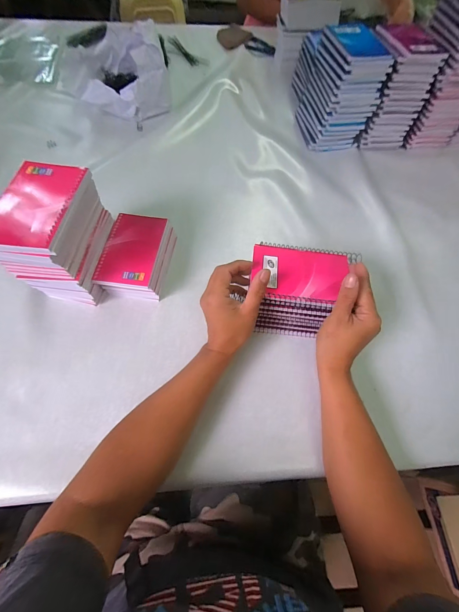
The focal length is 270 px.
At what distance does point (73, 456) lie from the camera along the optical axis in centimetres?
32.9

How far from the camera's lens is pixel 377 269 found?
18.38 inches

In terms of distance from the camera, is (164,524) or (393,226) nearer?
(164,524)

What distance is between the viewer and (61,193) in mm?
320

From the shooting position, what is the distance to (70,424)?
34.3cm

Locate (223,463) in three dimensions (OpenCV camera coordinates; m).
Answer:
(-0.007, 0.186, 0.324)

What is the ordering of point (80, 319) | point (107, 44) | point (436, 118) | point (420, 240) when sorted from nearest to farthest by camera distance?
point (80, 319), point (420, 240), point (436, 118), point (107, 44)

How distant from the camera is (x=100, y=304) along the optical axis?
0.420 meters

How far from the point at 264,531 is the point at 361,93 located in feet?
2.497

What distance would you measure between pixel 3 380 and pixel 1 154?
46.6cm

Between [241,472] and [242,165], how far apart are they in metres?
0.578

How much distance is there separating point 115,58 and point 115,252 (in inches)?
23.04

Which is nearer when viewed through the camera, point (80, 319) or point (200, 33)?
point (80, 319)

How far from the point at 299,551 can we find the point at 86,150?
800 millimetres

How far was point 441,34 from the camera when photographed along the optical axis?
0.503 meters

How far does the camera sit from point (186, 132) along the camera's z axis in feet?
2.069

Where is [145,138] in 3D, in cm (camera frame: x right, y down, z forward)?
(-18.7, -37.5, 61.1)

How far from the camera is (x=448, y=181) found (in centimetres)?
60.3

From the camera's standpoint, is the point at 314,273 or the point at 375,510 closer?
the point at 375,510

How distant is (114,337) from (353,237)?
1.462 feet

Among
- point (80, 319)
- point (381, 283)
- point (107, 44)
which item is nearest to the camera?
point (80, 319)

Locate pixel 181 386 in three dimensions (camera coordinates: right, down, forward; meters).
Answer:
(-0.055, 0.092, 0.313)

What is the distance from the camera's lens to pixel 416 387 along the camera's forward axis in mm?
372
